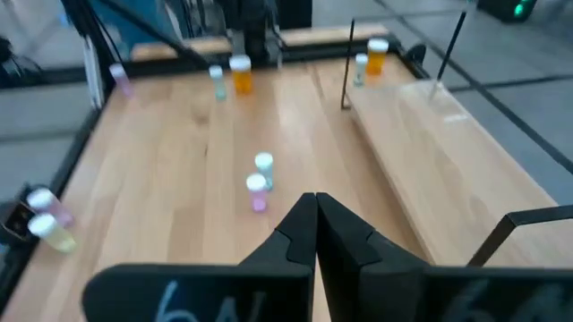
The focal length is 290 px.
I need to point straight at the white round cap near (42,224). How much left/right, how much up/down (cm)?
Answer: Centering the claw on the white round cap near (42,224) means moving it 32.0 cm to the left and 15.1 cm down.
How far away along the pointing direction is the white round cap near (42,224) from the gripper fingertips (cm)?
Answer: Projected onto the approach axis, the distance from the fingertips to the white round cap near (42,224) comes to 21.2 cm.
